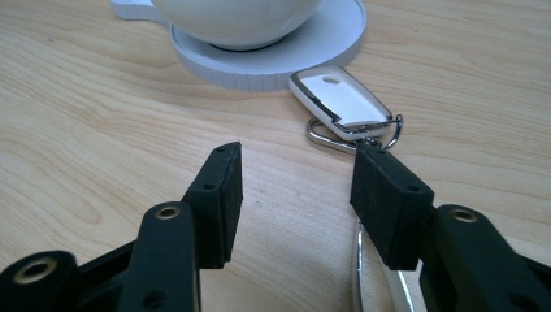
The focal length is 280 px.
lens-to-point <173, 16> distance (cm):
17.8
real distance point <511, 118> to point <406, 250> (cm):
16.5
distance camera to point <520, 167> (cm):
16.1
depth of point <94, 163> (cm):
17.7
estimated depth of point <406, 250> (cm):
7.7
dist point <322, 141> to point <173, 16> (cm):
12.3
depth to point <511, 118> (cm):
18.1
